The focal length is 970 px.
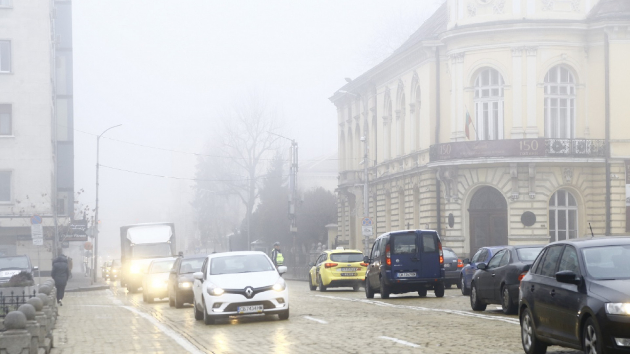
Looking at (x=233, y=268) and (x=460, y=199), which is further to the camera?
(x=460, y=199)

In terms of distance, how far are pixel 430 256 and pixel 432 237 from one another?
62 cm

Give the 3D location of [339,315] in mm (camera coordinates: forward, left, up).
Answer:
(19812, -501, -2844)

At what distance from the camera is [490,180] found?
44.9 m

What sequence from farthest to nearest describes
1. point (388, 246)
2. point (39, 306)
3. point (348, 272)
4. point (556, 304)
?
point (348, 272)
point (388, 246)
point (39, 306)
point (556, 304)

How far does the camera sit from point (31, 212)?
176 feet

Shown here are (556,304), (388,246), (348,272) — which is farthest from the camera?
(348,272)

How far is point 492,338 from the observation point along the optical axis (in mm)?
14148

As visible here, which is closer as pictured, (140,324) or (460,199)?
(140,324)

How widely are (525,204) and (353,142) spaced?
22743mm

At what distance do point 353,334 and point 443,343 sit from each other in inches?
87.1

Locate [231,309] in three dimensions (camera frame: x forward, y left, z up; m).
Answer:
(18.50, 1.60, -2.54)

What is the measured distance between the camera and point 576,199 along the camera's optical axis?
45.0 metres

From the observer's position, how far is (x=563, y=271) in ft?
34.8

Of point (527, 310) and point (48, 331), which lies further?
point (48, 331)

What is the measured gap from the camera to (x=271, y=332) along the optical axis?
16.3 m

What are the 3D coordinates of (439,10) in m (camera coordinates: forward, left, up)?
(57.78, -7.45, 9.96)

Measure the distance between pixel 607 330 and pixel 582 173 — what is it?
36.5 metres

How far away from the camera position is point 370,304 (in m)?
23.8

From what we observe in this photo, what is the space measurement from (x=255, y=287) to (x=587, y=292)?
957 cm

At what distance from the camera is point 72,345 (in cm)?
1583

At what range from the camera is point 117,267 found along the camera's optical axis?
70000 mm

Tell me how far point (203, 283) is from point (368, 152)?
4323cm
